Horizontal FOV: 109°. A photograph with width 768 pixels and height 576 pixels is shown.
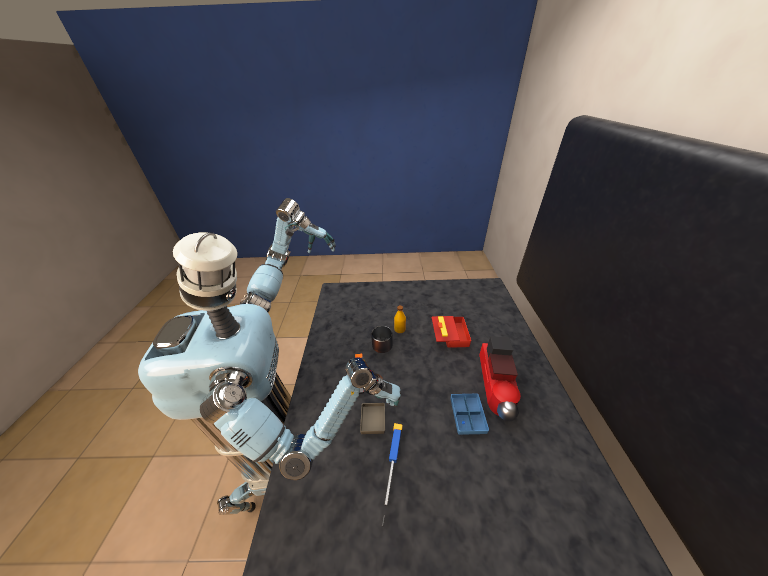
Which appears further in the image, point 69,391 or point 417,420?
point 69,391

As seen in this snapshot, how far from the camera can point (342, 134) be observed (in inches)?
111.47

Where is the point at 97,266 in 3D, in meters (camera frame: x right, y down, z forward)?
(-2.712, -0.203, 2.613)

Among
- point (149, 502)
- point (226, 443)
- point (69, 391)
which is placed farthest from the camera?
point (69, 391)

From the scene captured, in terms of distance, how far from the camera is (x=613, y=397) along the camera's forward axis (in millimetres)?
1233

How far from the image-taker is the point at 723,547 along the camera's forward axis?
2.744 ft

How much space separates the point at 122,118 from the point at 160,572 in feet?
12.079

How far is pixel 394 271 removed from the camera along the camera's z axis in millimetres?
3379

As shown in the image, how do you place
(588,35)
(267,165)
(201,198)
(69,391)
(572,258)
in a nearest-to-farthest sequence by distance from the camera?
(572,258) < (588,35) < (69,391) < (267,165) < (201,198)

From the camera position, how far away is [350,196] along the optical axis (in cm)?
322.8

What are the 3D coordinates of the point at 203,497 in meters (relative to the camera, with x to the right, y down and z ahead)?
(-1.058, 1.227, 1.618)

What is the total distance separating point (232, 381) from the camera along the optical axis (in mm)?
819

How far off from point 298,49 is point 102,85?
1883 mm

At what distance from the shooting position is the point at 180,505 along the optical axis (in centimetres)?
159.1

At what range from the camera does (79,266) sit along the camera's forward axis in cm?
246.0

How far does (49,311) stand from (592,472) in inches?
145.62

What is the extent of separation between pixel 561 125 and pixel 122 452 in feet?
12.387

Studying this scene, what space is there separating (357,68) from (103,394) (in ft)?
11.351

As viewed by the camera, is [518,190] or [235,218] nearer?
[518,190]

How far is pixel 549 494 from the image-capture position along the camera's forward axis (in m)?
0.942

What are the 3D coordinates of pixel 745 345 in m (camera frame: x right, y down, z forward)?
(1.010, 0.161, 0.771)

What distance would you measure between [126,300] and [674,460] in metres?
4.217

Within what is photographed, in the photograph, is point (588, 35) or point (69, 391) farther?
point (69, 391)
